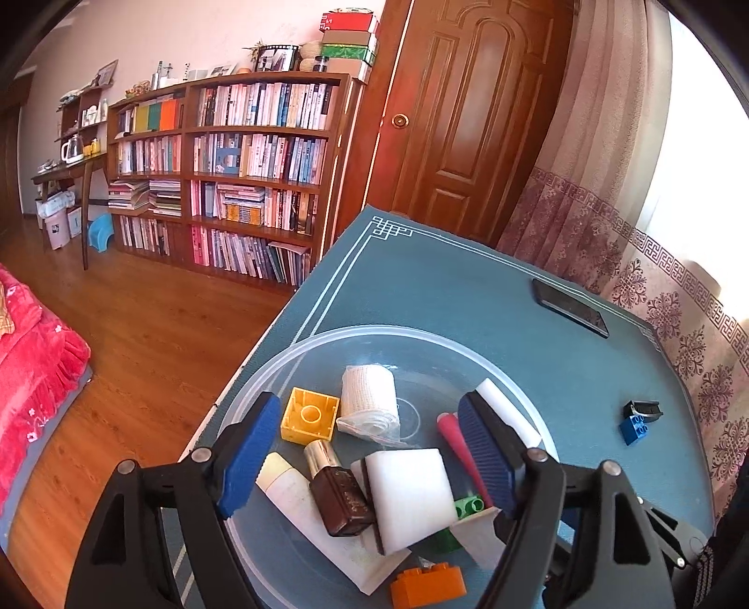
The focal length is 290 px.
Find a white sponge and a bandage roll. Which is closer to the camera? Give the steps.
White sponge: at (407, 497), depth: about 12.1 cm
Bandage roll: at (370, 405), depth: about 16.6 cm
Compare the depths: 12.1 < 16.6
Closer to the camera: white sponge
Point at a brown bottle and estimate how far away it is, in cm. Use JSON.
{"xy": [340, 497], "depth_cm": 11.6}
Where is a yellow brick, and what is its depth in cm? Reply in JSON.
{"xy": [309, 416], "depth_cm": 16.6}
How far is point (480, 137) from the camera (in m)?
1.000
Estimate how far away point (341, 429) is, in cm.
16.4
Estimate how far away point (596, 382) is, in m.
0.276
